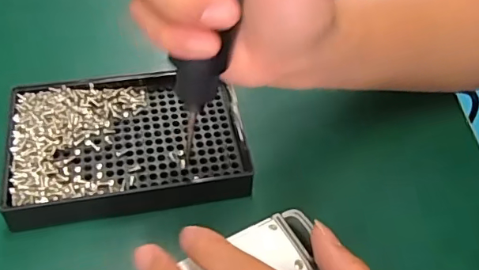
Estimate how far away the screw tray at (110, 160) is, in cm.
29.1
